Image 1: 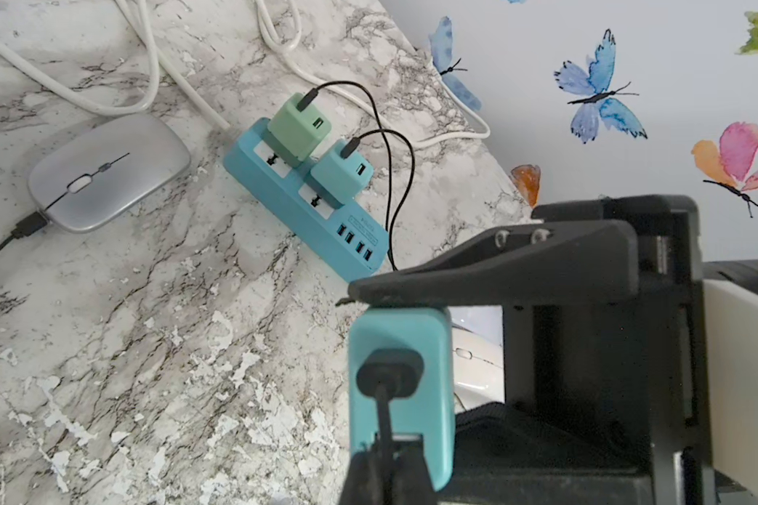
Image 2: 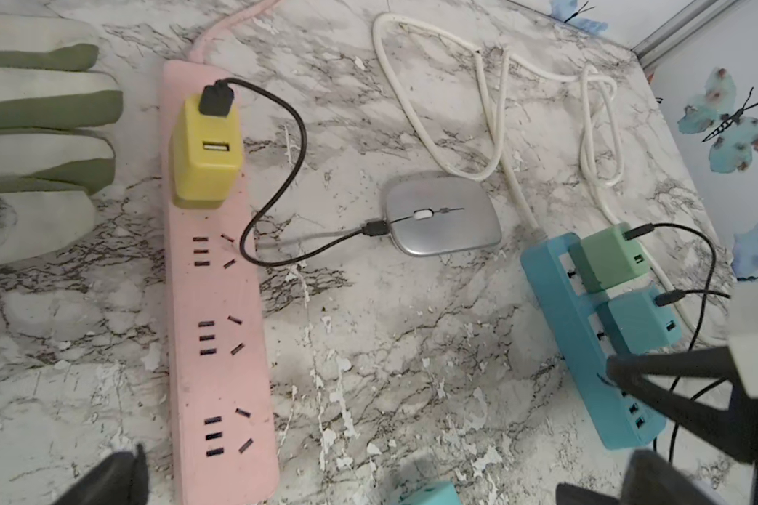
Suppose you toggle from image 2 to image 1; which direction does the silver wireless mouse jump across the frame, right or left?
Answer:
left
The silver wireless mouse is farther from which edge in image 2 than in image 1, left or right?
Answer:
left
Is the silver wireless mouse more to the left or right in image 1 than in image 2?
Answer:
left
